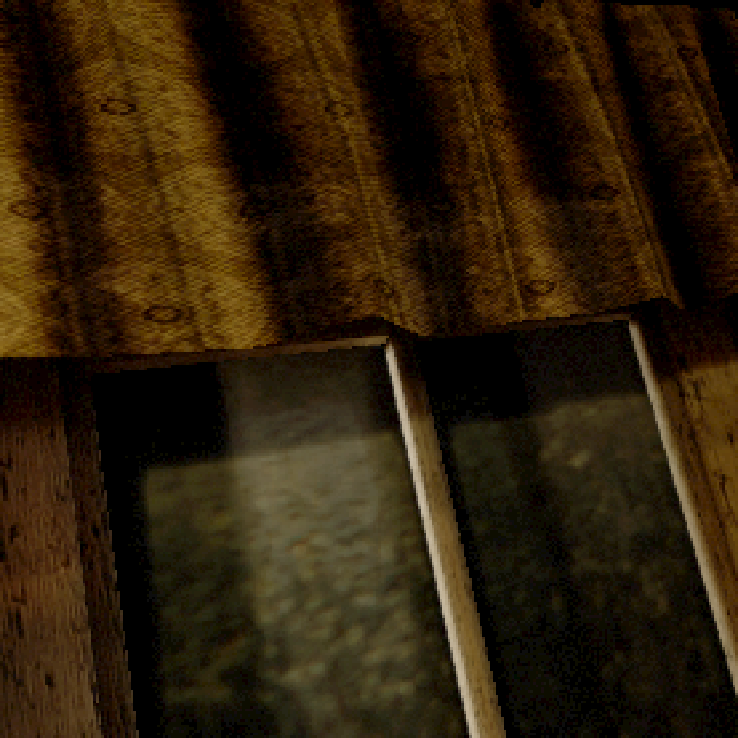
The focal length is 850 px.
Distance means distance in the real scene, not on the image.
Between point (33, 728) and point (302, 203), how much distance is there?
1.98 ft

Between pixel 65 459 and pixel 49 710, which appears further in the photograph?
pixel 65 459

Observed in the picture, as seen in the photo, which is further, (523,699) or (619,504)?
(619,504)

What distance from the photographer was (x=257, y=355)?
1200 mm

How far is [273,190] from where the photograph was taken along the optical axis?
3.21 ft

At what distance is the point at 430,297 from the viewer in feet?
3.30

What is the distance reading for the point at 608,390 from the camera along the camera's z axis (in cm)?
129

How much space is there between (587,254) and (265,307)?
40 centimetres

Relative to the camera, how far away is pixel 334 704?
3.50 ft

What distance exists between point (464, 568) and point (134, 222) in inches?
22.5

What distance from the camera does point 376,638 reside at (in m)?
1.10

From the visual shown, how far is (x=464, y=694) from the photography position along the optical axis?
3.54 ft

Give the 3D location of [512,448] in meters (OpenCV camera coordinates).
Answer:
(0.21, 0.12, 1.23)

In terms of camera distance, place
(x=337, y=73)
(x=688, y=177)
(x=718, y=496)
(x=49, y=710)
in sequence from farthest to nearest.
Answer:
(x=718, y=496)
(x=688, y=177)
(x=337, y=73)
(x=49, y=710)

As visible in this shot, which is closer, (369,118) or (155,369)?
(369,118)

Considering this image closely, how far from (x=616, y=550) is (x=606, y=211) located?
0.50m

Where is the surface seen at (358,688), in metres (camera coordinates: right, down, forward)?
(-0.01, 0.40, 1.08)

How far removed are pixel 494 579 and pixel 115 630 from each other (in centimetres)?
47

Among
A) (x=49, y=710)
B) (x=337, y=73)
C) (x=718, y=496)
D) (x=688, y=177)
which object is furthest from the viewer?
(x=718, y=496)

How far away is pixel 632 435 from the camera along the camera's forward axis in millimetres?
1274

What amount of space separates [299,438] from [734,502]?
64cm

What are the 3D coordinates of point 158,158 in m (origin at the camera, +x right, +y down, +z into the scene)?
(-0.21, -0.22, 0.97)

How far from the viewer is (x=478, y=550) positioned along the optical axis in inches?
45.9
